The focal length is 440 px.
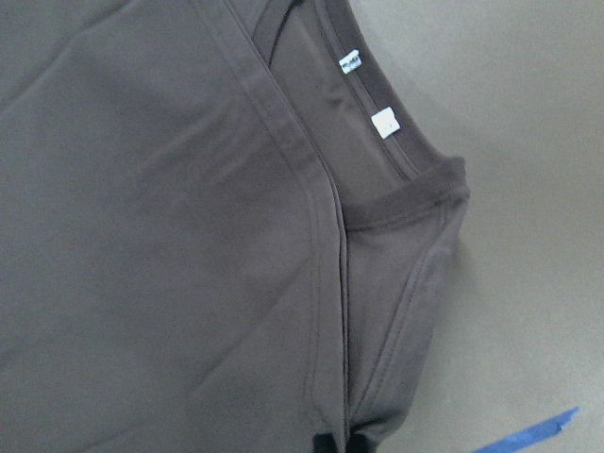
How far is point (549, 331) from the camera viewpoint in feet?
0.835

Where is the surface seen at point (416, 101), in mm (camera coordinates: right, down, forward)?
(70, -76, 270)

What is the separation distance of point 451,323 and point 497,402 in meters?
0.053

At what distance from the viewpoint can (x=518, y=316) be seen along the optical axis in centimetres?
25.8

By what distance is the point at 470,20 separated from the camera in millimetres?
267

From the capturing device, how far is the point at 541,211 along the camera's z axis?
256 mm

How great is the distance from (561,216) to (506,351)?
8.6cm

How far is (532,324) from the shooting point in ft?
0.841

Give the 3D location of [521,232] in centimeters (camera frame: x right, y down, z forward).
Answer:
(12.9, 0.4, 25.8)

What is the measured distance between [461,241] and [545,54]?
4.75 inches

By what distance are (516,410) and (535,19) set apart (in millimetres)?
231

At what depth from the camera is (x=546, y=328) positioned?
255 mm

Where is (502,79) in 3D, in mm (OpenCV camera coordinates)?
(119, -87, 261)

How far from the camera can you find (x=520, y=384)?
0.840 feet

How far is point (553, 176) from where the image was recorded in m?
0.255

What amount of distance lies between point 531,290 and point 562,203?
54 millimetres

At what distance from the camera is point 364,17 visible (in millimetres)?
277

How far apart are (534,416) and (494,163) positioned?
150mm
